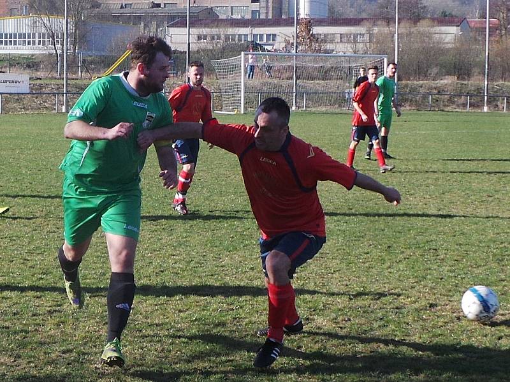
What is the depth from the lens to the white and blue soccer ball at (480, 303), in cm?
505.1
